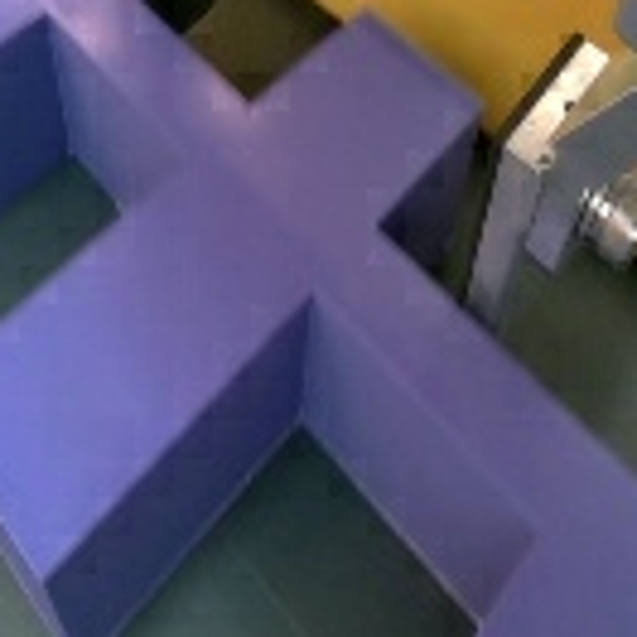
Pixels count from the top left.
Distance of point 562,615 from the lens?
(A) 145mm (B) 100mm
(B) 100mm
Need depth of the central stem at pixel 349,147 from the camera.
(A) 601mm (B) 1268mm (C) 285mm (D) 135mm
(D) 135mm
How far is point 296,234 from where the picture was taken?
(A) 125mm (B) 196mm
(A) 125mm
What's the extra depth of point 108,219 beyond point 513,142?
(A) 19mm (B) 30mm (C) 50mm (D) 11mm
(C) 50mm
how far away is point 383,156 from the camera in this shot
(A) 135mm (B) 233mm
(A) 135mm
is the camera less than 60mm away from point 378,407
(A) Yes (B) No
(B) No
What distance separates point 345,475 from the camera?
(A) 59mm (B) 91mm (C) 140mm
(C) 140mm
